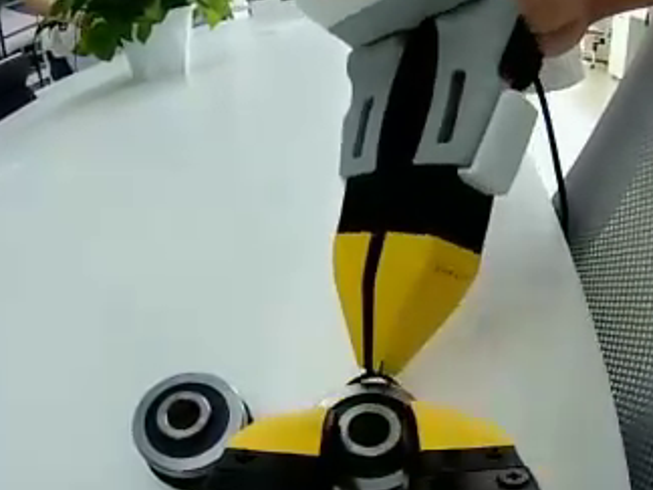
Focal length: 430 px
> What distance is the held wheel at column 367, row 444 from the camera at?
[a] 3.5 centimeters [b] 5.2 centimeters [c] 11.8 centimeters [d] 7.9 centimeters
c
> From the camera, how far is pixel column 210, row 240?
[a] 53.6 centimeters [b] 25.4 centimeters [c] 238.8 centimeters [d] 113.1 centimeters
b
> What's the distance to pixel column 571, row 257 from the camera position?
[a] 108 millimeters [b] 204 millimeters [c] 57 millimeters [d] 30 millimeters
b
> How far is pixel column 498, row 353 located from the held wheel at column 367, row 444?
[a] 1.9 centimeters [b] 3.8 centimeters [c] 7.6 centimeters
c
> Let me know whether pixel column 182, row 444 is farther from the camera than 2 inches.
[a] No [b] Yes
b
